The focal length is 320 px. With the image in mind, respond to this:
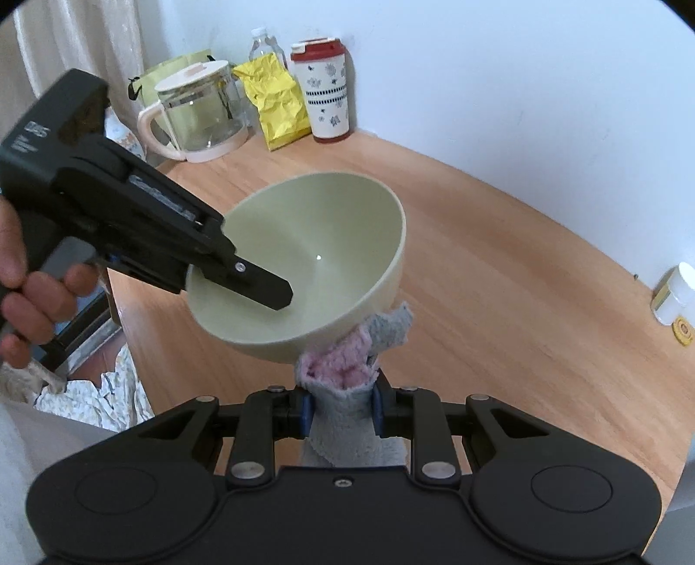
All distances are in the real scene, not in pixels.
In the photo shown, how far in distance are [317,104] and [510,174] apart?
315 millimetres

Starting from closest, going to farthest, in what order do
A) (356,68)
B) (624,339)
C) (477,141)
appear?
1. (624,339)
2. (477,141)
3. (356,68)

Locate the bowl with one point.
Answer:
(313, 261)

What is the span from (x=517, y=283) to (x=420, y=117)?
285 mm

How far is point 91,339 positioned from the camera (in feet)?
3.99

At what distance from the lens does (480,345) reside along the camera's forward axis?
27.8cm

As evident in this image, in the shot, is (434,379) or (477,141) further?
(477,141)

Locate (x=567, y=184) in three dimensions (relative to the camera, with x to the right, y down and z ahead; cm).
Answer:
(26.5, -13.6, 30.9)

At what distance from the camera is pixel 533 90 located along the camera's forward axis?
0.865ft

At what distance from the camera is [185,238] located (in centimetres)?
14.1

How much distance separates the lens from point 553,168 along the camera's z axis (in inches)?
12.27

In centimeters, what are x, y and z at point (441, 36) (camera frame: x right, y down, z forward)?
(11.9, -32.4, 29.5)

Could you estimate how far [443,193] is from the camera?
408mm

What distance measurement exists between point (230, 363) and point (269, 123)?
0.43m

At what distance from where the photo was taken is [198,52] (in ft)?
1.67

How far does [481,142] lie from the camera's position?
37.5 cm

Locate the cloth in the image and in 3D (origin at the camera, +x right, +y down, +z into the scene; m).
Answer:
[348,370], at (0.001, 0.025, 0.114)

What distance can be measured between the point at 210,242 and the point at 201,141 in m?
0.54

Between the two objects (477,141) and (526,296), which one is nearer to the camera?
(526,296)
